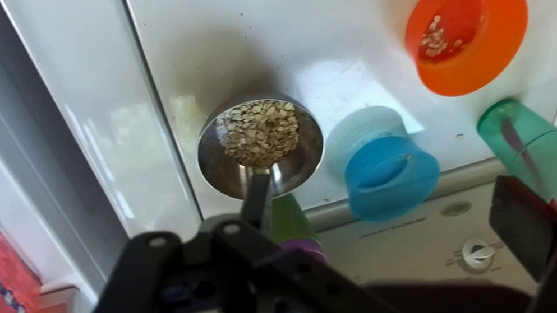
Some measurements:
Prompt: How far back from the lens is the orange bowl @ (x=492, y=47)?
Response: 40.6 cm.

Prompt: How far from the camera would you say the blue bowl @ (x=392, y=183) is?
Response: 53.5 cm.

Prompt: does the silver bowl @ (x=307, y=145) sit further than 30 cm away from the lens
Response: Yes.

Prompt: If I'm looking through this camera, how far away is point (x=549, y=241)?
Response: 12.1 cm.

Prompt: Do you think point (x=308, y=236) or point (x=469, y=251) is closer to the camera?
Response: Point (x=308, y=236).

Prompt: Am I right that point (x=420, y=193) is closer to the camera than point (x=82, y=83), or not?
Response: No.

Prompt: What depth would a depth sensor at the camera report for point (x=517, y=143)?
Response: 46.1 cm.

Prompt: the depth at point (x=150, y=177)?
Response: 45.4 cm.

